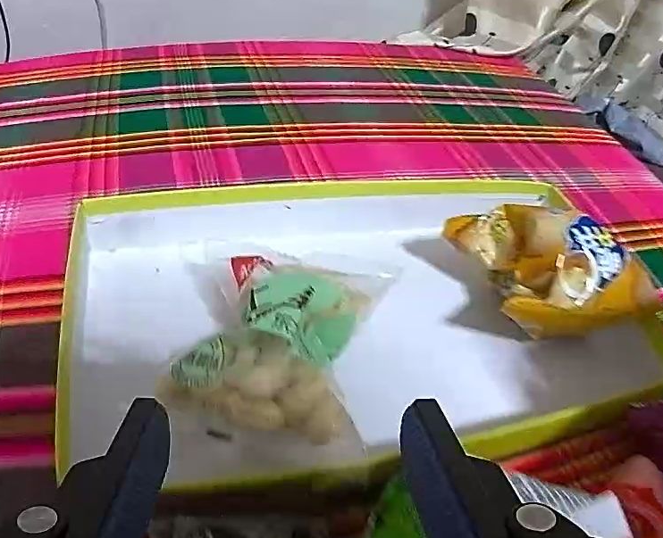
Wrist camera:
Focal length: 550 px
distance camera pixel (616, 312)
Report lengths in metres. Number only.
0.237

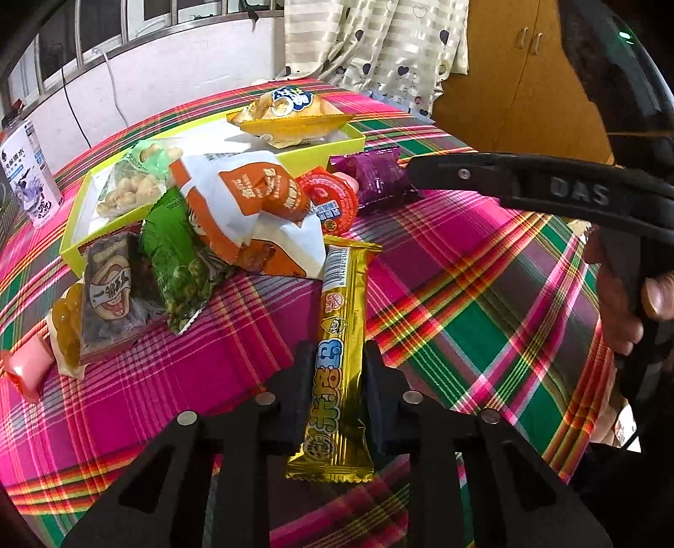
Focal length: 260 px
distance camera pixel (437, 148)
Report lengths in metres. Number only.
0.287

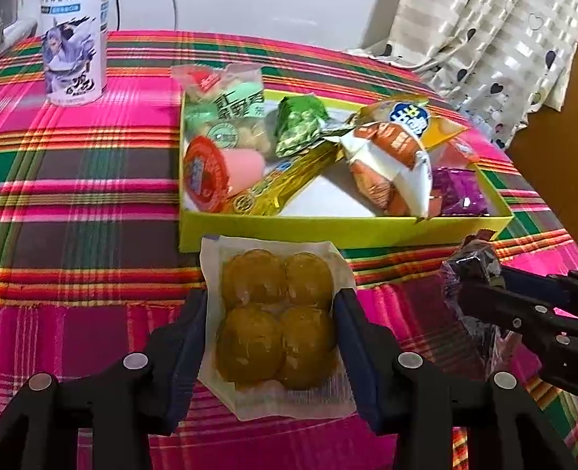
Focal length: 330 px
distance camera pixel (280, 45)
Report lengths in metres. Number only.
0.497

